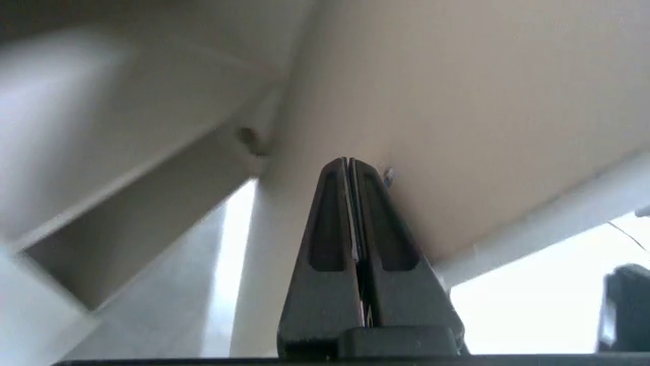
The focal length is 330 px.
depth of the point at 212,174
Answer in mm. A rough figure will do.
About 634 mm

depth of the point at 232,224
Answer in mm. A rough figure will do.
About 735 mm

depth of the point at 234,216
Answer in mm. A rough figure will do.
About 728 mm

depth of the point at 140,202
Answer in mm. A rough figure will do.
About 548 mm

